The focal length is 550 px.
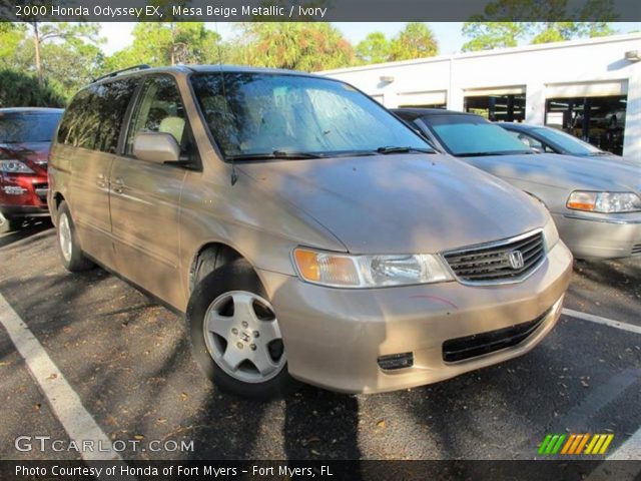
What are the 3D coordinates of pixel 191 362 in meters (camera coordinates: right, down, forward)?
(-0.81, 0.76, 3.43)

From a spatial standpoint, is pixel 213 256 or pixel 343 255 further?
pixel 213 256

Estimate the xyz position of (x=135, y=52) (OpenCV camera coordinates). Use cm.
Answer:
(-2399, -2438, 7106)

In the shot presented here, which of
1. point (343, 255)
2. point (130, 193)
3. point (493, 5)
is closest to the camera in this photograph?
point (343, 255)

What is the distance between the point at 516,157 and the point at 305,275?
3.92 metres

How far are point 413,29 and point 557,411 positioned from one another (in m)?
65.0

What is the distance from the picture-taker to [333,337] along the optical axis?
2.35 m

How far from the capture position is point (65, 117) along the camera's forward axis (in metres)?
5.33

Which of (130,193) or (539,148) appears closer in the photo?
(130,193)

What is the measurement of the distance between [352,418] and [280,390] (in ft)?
1.28

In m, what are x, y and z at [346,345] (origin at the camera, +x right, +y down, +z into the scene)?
(0.11, 0.45, 2.34)

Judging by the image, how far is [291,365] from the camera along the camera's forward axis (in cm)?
251

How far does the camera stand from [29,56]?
59.8 meters

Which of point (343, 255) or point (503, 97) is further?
point (503, 97)

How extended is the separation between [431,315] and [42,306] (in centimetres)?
349

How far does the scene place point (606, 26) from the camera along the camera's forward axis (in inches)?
2071

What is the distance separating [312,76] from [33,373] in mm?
2763

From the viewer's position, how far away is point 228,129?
3244 mm

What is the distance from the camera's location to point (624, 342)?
12.0 feet

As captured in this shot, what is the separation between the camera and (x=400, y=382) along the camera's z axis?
7.97 feet

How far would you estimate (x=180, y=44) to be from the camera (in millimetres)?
4410

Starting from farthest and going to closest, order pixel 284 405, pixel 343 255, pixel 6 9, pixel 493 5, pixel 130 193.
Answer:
pixel 493 5 → pixel 6 9 → pixel 130 193 → pixel 284 405 → pixel 343 255

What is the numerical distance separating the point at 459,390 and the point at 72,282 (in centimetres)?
374
